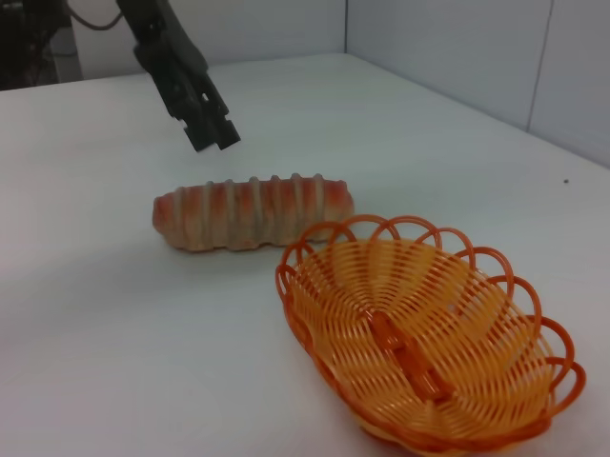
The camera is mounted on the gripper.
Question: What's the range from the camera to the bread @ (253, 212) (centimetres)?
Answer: About 40.3 cm.

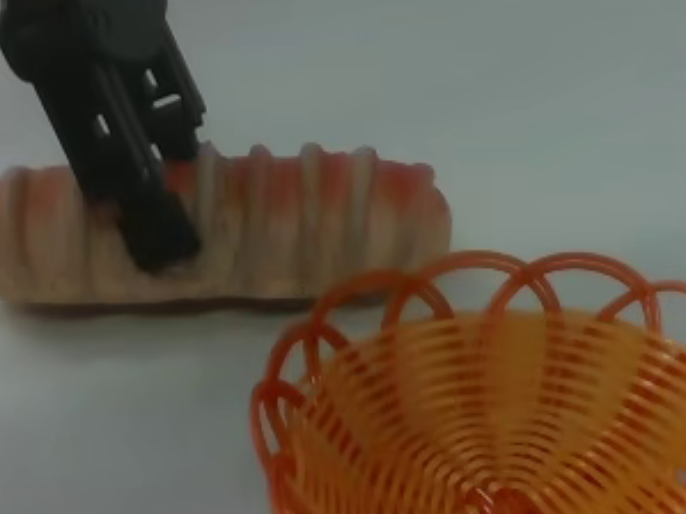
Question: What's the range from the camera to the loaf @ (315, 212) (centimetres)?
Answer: About 40.3 cm.

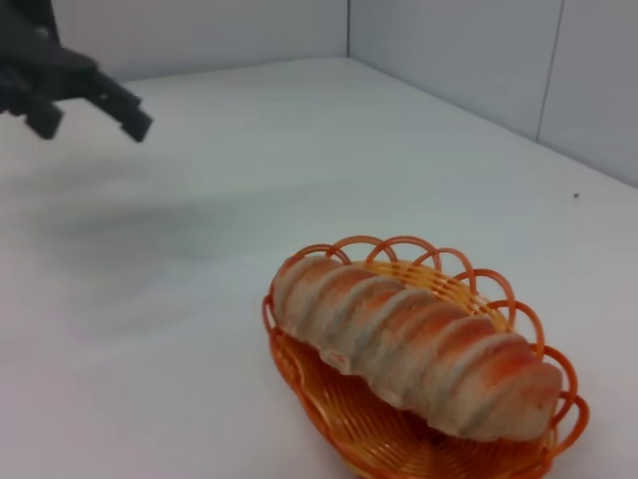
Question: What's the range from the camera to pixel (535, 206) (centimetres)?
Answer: About 49.2 cm.

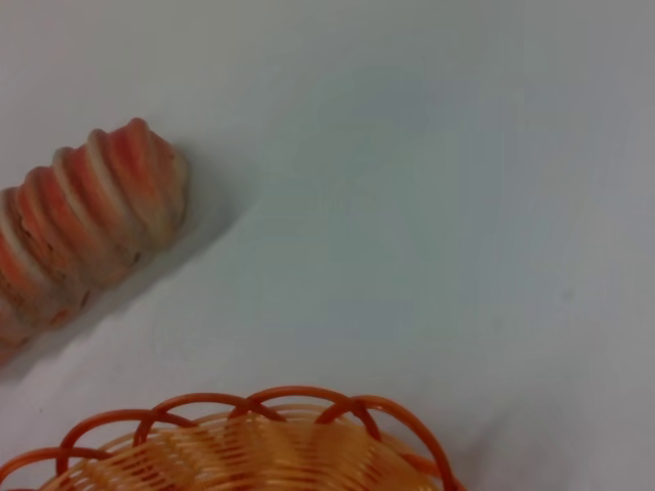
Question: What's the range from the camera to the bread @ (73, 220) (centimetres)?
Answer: About 25.6 cm.

